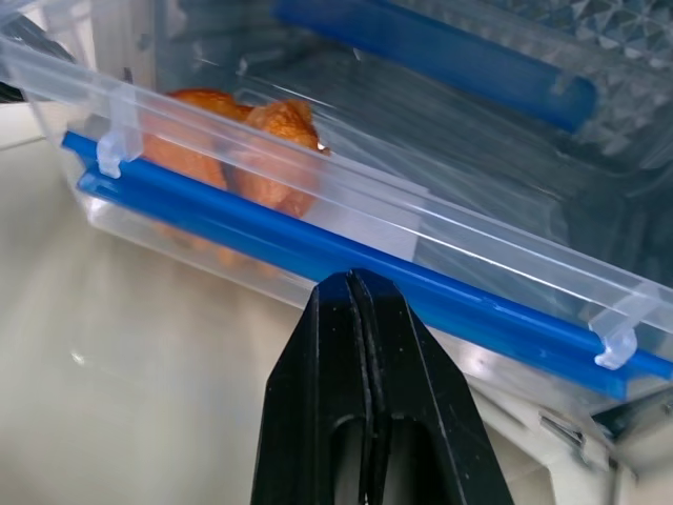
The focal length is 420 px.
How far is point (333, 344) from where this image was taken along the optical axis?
0.066 meters

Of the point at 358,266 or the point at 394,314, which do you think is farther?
the point at 358,266

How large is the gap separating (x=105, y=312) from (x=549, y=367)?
0.547 feet

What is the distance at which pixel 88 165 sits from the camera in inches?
4.65

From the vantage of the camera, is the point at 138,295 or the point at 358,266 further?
the point at 138,295

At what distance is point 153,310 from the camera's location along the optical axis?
180 mm

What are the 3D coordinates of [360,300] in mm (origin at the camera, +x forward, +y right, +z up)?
(76, 6, -9)

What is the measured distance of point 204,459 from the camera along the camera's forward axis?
14.3 cm

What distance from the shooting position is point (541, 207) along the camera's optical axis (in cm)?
24.9

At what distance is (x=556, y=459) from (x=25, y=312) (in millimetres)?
216

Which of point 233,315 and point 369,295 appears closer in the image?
point 369,295

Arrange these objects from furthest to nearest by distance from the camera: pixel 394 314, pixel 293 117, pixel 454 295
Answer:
pixel 293 117 > pixel 454 295 > pixel 394 314

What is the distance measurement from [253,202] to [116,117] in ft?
0.137

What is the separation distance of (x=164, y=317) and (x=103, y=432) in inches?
2.01

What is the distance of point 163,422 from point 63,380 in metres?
0.041

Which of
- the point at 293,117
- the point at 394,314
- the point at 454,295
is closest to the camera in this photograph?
the point at 394,314

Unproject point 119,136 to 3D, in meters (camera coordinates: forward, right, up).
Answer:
(0.109, -0.056, 0.031)

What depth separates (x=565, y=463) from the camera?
0.153 m

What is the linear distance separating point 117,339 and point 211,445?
59 mm

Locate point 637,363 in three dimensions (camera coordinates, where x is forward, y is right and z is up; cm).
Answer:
(11.0, 8.3, -3.0)

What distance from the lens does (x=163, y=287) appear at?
189 mm

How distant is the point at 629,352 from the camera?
105 mm

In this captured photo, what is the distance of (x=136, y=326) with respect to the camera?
6.82 inches
